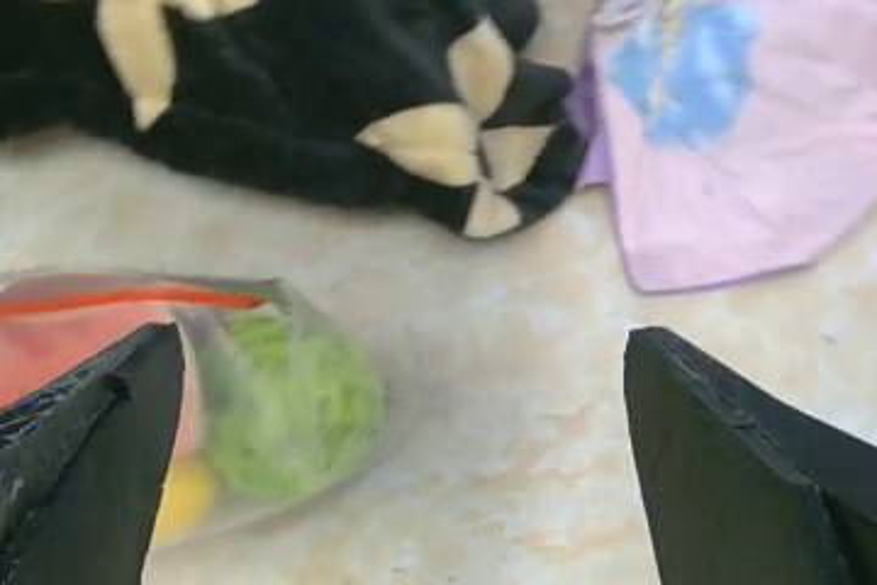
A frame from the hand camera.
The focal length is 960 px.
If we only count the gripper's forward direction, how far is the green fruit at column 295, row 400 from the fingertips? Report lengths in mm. about 95 millimetres
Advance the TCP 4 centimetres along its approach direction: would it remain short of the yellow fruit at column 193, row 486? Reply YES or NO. YES
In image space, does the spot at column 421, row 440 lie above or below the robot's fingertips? below
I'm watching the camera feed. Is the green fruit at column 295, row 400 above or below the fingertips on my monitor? below
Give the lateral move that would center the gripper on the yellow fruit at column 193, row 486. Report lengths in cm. left: 8.9 centimetres
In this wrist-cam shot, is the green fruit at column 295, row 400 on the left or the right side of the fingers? left
